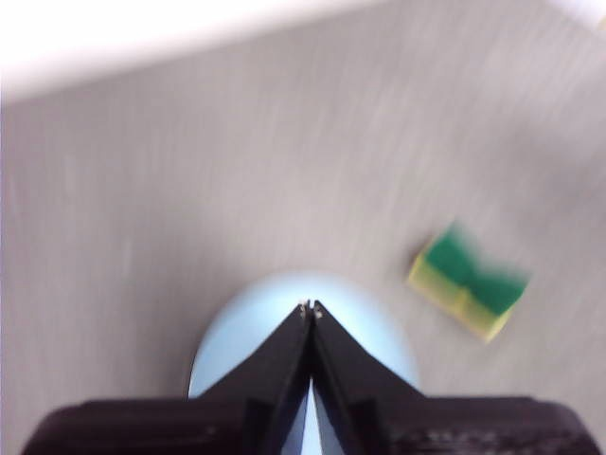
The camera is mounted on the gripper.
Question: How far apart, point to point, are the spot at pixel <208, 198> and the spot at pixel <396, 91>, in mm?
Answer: That's roughly 358 mm.

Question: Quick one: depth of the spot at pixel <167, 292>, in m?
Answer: I'd estimate 0.456 m.

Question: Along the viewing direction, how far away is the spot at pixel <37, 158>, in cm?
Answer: That's 55.6 cm.

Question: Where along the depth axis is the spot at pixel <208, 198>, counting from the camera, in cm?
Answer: Looks like 53.9 cm.

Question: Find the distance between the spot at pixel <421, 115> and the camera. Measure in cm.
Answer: Somewhere near 66.4 cm.

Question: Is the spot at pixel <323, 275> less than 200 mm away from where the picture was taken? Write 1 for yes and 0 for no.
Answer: 0

